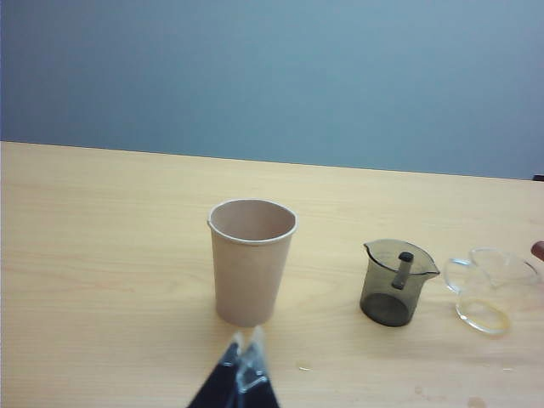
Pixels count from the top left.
What's the span of the paper cup seen at (x=252, y=229) along its longest direction (mm)? Answer: 108
Could you tell me the width of the paper cup seen at (x=252, y=229) (mm)? Answer: 58
please estimate depth for the paper cup seen at (x=252, y=229)
Measure in mm. Answer: 346
